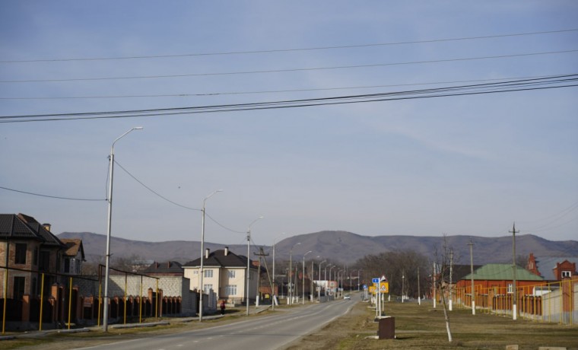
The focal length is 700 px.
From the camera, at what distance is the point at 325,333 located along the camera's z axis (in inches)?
1467

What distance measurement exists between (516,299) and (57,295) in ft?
136

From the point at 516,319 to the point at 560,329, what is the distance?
69.8 ft

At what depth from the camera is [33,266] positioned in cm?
6612

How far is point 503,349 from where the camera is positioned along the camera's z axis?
24.2 m

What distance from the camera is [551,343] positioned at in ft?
90.7

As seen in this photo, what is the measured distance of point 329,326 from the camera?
151 ft

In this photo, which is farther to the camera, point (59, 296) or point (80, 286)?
point (80, 286)

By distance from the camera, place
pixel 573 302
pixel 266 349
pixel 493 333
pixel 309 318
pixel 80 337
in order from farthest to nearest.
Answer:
pixel 309 318 → pixel 573 302 → pixel 493 333 → pixel 80 337 → pixel 266 349

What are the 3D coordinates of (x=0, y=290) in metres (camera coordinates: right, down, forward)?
(-25.81, 10.30, 62.56)

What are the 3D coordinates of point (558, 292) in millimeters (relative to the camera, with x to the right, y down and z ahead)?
(20594, 8975, 53438)

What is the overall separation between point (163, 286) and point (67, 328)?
29.1m

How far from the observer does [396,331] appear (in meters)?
38.7

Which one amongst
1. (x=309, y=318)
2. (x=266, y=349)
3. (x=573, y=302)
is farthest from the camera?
(x=309, y=318)

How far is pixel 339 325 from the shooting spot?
4734 centimetres

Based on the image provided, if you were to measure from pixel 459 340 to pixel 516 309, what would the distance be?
40.7m

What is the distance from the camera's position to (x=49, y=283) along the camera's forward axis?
236 ft

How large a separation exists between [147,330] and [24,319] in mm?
6799

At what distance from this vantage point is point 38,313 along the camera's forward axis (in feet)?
128

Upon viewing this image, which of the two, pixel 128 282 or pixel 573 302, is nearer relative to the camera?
pixel 573 302

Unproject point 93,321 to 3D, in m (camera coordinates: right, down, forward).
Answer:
(-13.19, 9.90, 47.31)

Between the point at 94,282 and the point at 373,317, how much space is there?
26755 mm

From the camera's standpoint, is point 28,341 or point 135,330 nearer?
point 28,341
